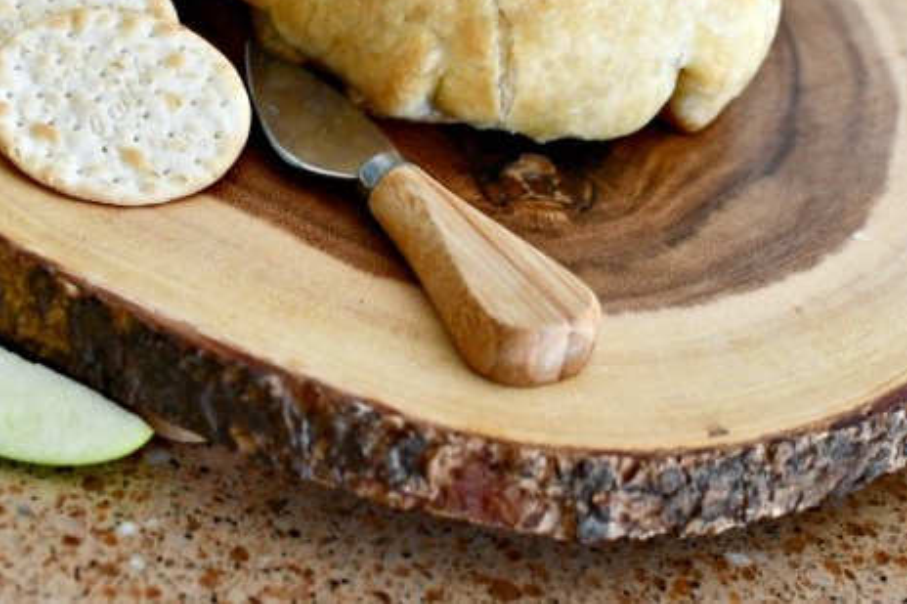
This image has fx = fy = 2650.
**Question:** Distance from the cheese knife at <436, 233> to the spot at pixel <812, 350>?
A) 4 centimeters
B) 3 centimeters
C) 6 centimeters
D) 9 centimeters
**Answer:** D) 9 centimeters

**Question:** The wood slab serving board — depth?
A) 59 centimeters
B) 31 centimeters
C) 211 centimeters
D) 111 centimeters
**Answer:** A) 59 centimeters

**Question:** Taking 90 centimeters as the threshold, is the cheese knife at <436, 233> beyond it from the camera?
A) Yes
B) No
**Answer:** B) No

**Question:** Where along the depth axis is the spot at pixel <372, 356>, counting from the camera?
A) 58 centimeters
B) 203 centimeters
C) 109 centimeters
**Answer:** A) 58 centimeters

